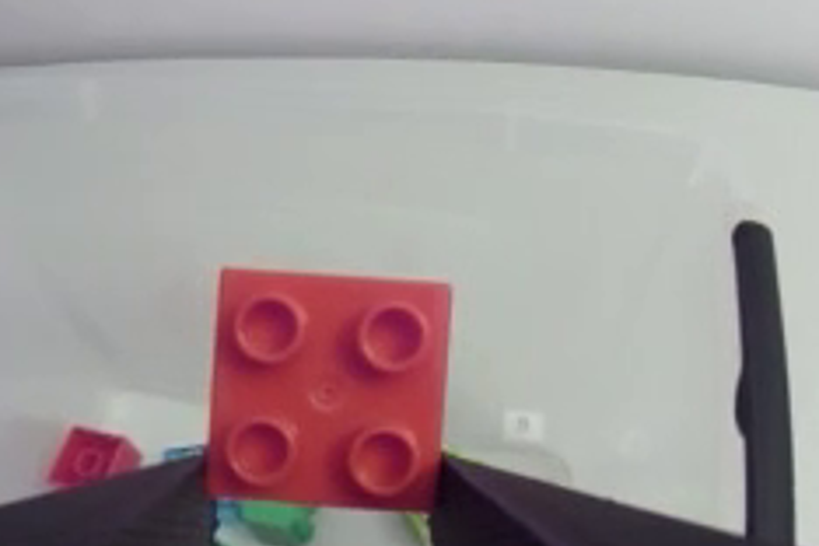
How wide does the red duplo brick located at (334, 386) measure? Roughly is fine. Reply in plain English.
roughly 0.03 metres

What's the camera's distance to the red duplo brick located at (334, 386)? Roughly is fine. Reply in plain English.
It's about 0.10 metres away.

